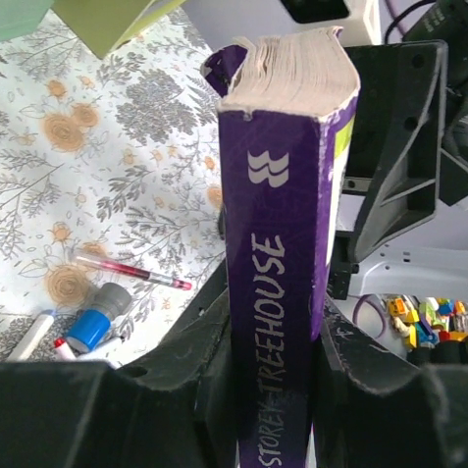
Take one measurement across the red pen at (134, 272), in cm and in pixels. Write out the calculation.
Real span ≈ 14.0 cm
Endpoints: (72, 254), (190, 288)
Span in pixels = √((190 − 72)² + (288 − 254)²) = 123 px
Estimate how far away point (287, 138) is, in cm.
7.3
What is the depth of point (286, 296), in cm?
9.1
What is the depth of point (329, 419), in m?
0.08
